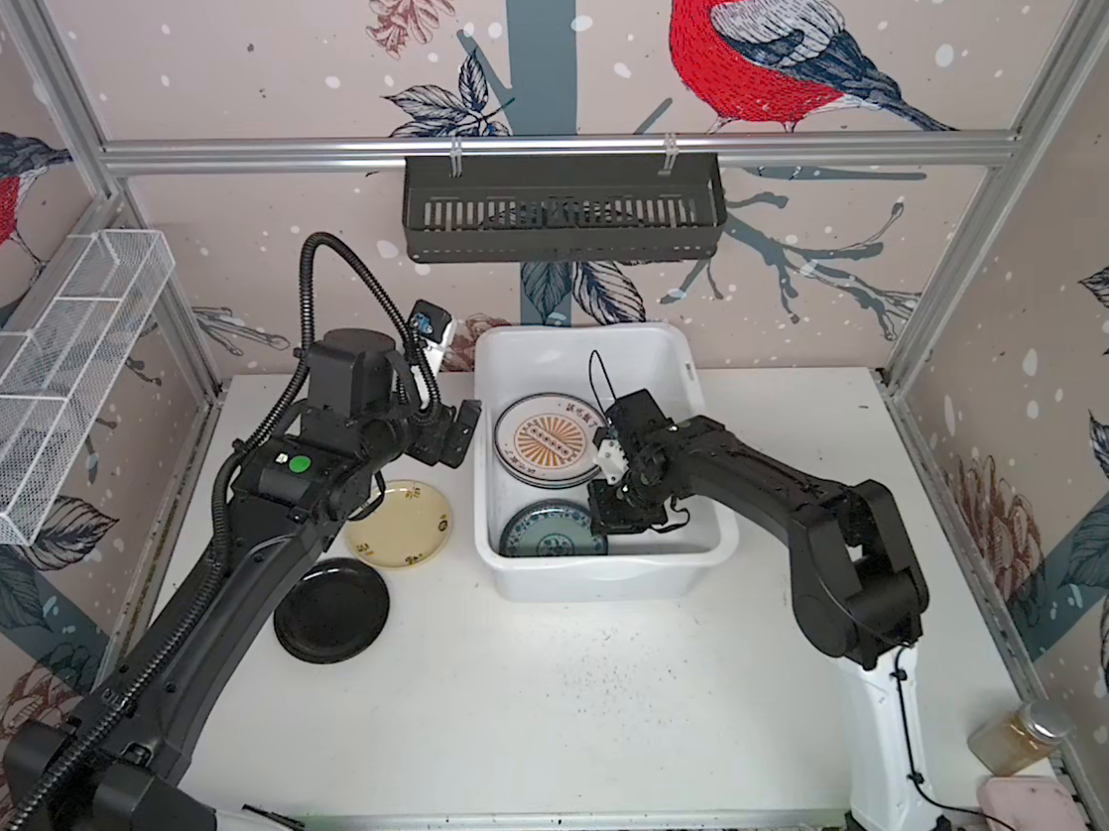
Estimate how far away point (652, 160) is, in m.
0.95
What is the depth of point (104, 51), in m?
0.88
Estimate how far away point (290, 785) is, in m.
0.84
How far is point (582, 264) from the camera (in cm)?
112.5
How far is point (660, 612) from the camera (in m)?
0.96
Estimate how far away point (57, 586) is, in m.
0.89
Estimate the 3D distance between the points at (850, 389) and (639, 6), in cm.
70.2
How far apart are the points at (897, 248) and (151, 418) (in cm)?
116.8
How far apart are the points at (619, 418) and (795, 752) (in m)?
0.45
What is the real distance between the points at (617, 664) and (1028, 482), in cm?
63.1
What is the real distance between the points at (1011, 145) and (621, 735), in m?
0.90
